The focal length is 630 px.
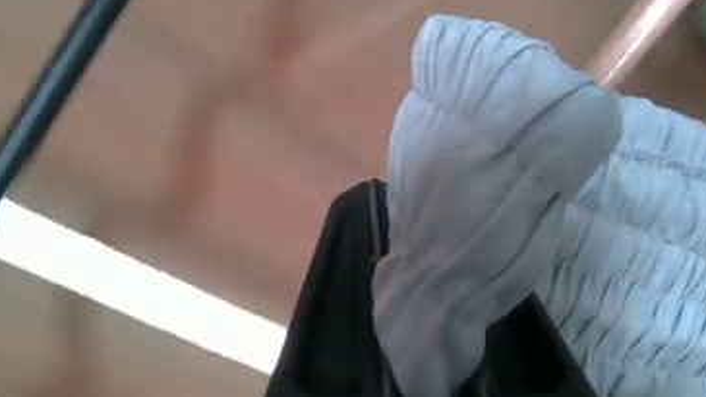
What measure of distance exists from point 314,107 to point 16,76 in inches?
11.77

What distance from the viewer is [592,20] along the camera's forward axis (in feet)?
3.107

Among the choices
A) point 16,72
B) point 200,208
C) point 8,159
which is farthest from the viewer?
point 200,208

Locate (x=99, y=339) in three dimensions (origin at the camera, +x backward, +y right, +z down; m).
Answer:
(-0.632, -0.256, 0.142)

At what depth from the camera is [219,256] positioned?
26.75 inches

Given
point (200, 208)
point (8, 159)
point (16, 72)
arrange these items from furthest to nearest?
point (200, 208), point (16, 72), point (8, 159)

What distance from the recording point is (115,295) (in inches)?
24.01

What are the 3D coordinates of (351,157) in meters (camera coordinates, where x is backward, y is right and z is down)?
(-0.761, -0.004, -0.049)

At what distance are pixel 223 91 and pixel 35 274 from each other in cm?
24.8

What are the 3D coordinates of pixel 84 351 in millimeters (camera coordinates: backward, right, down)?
(-641, -276, 156)

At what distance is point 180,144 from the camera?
64.4cm

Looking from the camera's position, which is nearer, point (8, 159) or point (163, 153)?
point (8, 159)

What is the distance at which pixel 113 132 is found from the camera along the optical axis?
2.001 ft

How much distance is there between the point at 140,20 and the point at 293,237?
0.958ft

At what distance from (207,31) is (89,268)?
258 mm

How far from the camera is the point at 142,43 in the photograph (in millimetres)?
600

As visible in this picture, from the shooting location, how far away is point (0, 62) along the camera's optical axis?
55.2cm

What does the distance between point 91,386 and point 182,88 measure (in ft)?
1.099

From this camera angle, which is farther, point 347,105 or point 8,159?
point 347,105

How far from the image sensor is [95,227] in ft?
1.950

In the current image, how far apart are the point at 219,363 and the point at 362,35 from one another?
1.323ft

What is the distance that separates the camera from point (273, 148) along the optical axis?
0.692 meters

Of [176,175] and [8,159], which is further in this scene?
[176,175]
